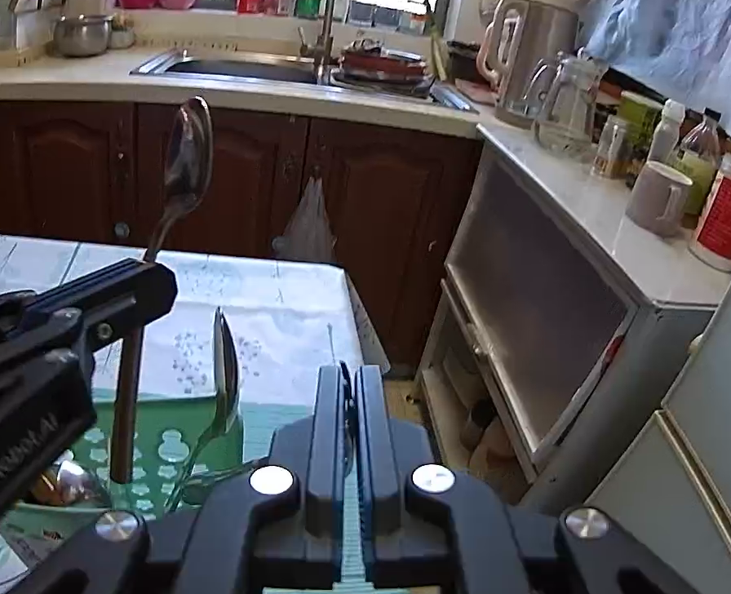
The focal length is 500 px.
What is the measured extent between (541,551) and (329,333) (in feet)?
1.475

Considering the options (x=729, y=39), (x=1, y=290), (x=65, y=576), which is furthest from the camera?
(x=729, y=39)

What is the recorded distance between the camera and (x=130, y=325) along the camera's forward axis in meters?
0.146

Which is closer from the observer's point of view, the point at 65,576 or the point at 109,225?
the point at 65,576

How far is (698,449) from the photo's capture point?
1.416 ft

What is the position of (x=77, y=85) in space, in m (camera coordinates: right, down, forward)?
(-0.589, -0.421, 0.832)

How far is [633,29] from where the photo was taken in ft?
3.093

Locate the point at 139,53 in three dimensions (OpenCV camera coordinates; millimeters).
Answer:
(-616, -654, 1149)

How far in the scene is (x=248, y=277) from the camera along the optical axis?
0.570 m

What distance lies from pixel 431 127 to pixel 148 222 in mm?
652

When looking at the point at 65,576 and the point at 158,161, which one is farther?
the point at 158,161

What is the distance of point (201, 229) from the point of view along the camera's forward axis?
1.063 m

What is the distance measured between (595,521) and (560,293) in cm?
70.5

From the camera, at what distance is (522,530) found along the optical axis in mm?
72

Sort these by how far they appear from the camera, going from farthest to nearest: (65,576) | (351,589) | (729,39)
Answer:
(729,39) → (351,589) → (65,576)

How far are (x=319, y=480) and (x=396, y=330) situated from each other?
122.2cm

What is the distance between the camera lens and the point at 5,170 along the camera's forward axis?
0.891 meters

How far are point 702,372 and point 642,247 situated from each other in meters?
0.216

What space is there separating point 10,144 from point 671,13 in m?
1.508

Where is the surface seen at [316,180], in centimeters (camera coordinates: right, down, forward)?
(-10.2, -24.5, 103.7)

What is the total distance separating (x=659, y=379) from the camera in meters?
0.570

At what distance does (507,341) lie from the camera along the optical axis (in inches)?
33.73

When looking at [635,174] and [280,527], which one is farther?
[635,174]
